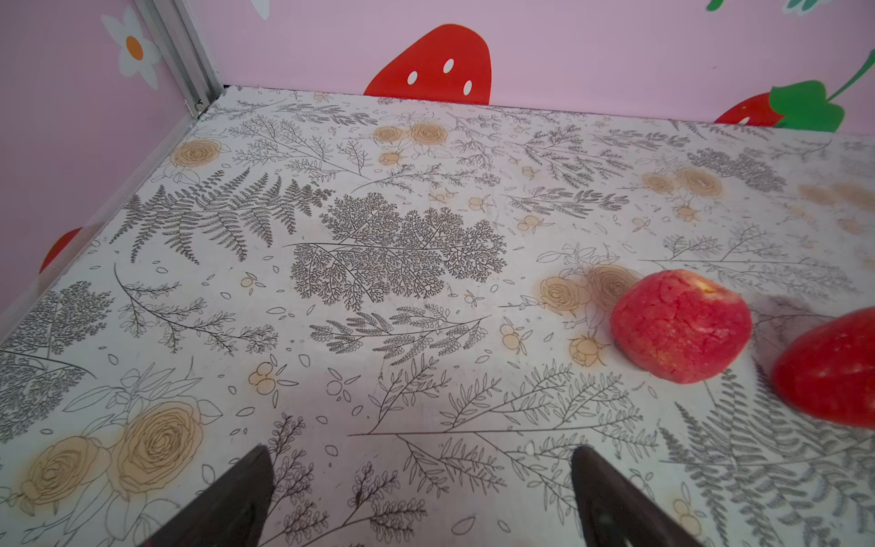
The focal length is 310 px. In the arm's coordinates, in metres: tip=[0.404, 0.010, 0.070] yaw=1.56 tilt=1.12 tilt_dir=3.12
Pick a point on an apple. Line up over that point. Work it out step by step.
Apple: pixel (681, 325)
Spot straight below the gripper: (425, 484)
Offset right in the picture ≈ 0.130 m
Offset up in the picture ≈ 0.059 m
Picture right, in the arm's axes = (cos(yaw), sin(yaw)) = (cos(1.56), sin(1.56)) = (0.011, 1.000)
Picture up, in the arm's axes = (-sin(yaw), cos(yaw)) = (-1.000, 0.011)
Move = offset right × picture right + offset up × picture up = 0.130 × (0.011, 1.000) + 0.059 × (-1.000, 0.011) = (-0.058, 0.131) m
Goal = tip + move = (0.404, 0.010) + (-0.058, 0.131) = (0.346, 0.141) m
Length of the move = √((-0.058)² + 0.131²) = 0.143 m
Lined up already (within 0.02 m)? 0.143 ≥ 0.02, so no
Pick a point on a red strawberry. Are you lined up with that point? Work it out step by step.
Red strawberry: pixel (442, 69)
Spot straight below the gripper: (425, 484)
Offset right in the picture ≈ 0.021 m
Offset up in the picture ≈ 0.349 m
Picture right, in the arm's axes = (cos(yaw), sin(yaw)) = (cos(1.56), sin(1.56)) = (0.011, 1.000)
Picture up, in the arm's axes = (-sin(yaw), cos(yaw)) = (-1.000, 0.011)
Move = offset right × picture right + offset up × picture up = 0.021 × (0.011, 1.000) + 0.349 × (-1.000, 0.011) = (-0.349, 0.025) m
Goal = tip + move = (0.404, 0.010) + (-0.349, 0.025) = (0.055, 0.035) m
Length of the move = √((-0.349)² + 0.025²) = 0.350 m
Lined up (within 0.02 m)? 0.350 ≥ 0.02, so no
